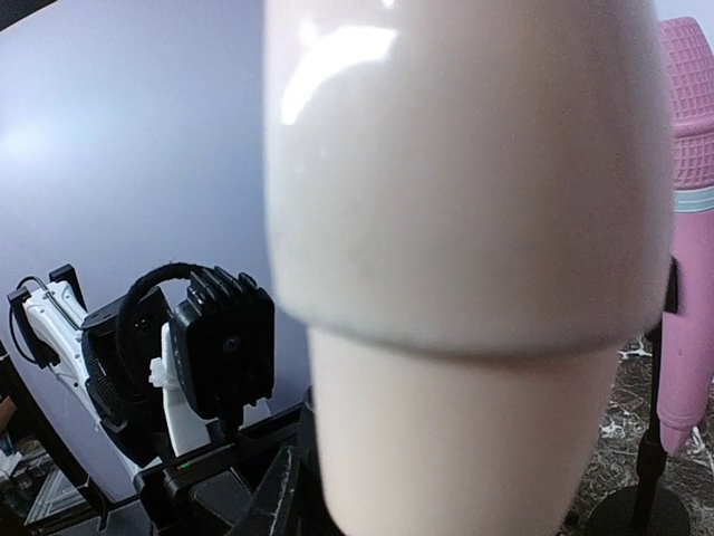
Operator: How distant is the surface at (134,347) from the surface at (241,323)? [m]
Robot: Approximately 0.092 m
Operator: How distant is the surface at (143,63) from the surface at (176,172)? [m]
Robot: Approximately 0.212 m
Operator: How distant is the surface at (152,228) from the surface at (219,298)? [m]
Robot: Approximately 0.532 m
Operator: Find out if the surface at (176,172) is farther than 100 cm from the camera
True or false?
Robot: False
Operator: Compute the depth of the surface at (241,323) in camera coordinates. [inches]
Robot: Approximately 5.1 in
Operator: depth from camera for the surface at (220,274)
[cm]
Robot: Approximately 13.8 cm
